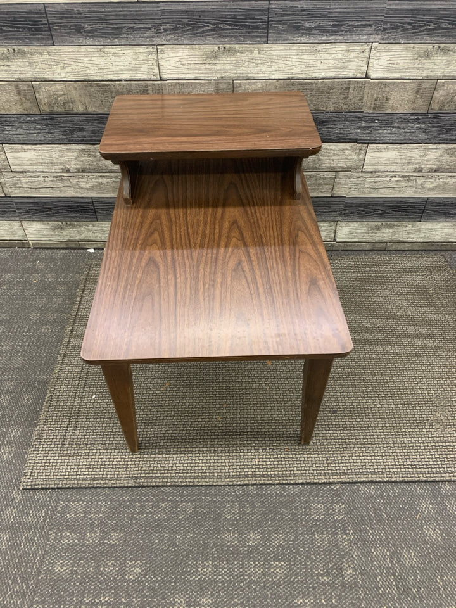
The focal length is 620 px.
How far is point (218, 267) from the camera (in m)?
1.20
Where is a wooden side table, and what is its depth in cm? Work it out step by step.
Location: (213, 244)
Opposite edges: (208, 95), (304, 442)
Size in pixels = √((304 − 208)² + (442 − 95)²) = 360 px
Actual size ≈ 71.6 cm
Distance from the camera = focal length × actual size ÷ size in pixels = 620 × 71.6 ÷ 360 = 123.3 cm
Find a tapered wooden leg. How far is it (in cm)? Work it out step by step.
Location: (123, 399)
Opposite edges: (115, 365), (135, 451)
Size in pixels = √((135 − 115)² + (451 − 365)²) = 88 px
Actual size ≈ 17.5 cm
Distance from the camera = focal length × actual size ÷ size in pixels = 620 × 17.5 ÷ 88 = 123.3 cm
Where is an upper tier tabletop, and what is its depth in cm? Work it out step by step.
Location: (209, 126)
Opposite edges: (105, 130), (314, 124)
Size in pixels = √((314 − 105)² + (130 − 124)²) = 209 px
Actual size ≈ 43.8 cm
Distance from the camera = focal length × actual size ÷ size in pixels = 620 × 43.8 ÷ 209 = 129.9 cm
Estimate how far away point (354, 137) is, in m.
1.62
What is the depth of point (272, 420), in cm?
142.6
